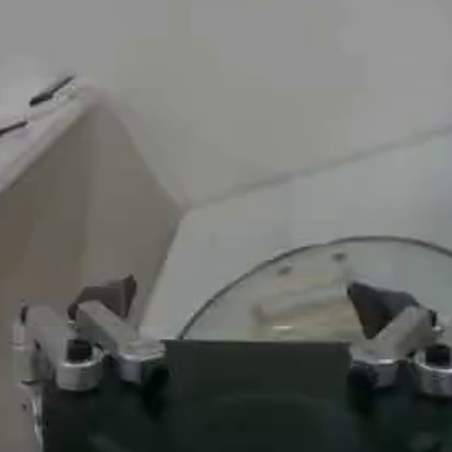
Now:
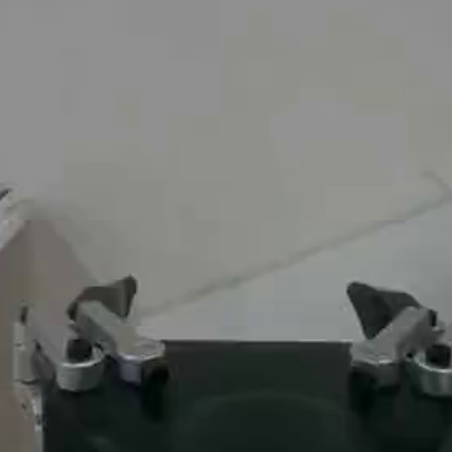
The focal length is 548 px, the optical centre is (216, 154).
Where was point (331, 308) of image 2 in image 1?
[377, 204]
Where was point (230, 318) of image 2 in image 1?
[277, 210]
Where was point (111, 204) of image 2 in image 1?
[169, 96]
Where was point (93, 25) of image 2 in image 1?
out of view
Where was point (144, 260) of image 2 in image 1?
[198, 152]
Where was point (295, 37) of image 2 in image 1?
out of view
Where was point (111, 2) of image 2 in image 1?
out of view
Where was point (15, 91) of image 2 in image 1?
out of view
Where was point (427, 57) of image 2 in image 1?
out of view
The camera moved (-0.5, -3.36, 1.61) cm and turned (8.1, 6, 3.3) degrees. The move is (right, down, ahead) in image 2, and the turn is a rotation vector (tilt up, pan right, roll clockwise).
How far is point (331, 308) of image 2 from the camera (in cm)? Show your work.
Match in image 1: (377, 204)
Lens distortion: small
Without the rotation = (377, 204) rotated by (-8.1, -6, -3.3) degrees = (324, 274)
Parallax in y = 274 - 308 = -34 px
Pixels from centre = 274 - 154 = 120 px
Depth = (focal length * move down - pixels from centre * move ahead) / parallax = (548 * (-3.36) - 120 * 1.61) / (-34) = (-1841.28 - 193.2) / (-34) = -2034.48 / (-34) = 59.8 cm
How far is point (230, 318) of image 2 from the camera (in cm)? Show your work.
Match in image 1: (277, 210)
Lens distortion: small
Without the rotation = (277, 210) rotated by (-8.1, -6, -3.3) degrees = (226, 287)
Parallax in y = 287 - 318 = -31 px
Pixels from centre = 287 - 154 = 133 px
Depth = (focal length * move down - pixels from centre * move ahead) / parallax = (548 * (-3.36) - 133 * 1.61) / (-31) = (-1841.28 - 214.13) / (-31) = -2055.41 / (-31) = 66.3 cm
